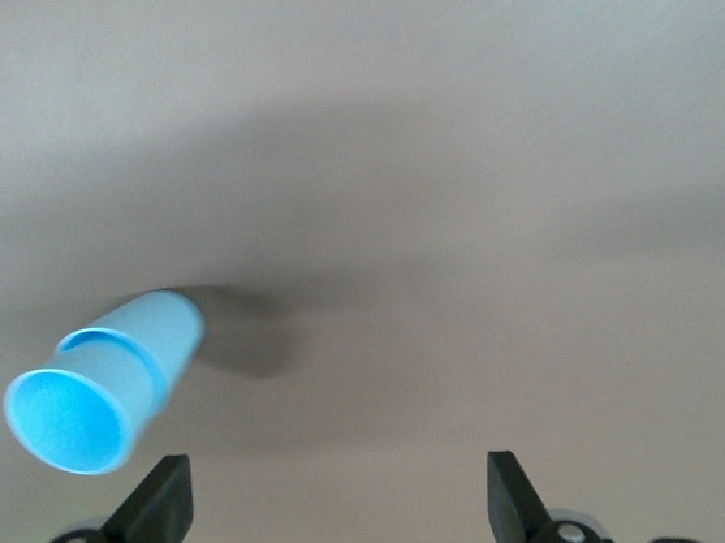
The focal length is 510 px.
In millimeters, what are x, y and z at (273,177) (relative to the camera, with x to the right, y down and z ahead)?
(-62, -66, 356)

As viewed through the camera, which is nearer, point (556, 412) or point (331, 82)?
point (331, 82)

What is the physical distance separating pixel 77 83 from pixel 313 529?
1.415 feet

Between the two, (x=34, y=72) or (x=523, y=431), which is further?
(x=523, y=431)

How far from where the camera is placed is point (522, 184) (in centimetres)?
33.2

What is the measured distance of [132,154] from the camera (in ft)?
1.19

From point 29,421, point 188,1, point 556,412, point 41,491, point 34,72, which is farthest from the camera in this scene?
point 41,491

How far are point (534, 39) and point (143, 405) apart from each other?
0.32m

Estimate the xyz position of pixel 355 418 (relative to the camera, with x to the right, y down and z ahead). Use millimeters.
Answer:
(-5, 125, 428)

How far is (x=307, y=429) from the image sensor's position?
0.44 m

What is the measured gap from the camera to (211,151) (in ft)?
1.17

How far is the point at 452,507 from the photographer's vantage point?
44.9cm

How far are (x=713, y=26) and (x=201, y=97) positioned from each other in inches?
12.45

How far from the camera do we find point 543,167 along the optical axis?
1.068 ft

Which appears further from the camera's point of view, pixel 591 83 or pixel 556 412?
pixel 556 412

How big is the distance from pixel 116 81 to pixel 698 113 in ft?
1.23

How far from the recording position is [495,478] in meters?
0.14

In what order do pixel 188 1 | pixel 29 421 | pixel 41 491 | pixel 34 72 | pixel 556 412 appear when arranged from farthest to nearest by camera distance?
pixel 41 491 → pixel 556 412 → pixel 34 72 → pixel 188 1 → pixel 29 421

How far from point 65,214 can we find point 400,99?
10.47 inches

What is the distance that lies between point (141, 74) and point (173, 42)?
1.29 inches

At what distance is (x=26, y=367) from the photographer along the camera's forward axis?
445 millimetres

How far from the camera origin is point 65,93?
0.35m

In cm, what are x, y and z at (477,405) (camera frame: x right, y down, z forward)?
(9.3, 10.9, 40.4)
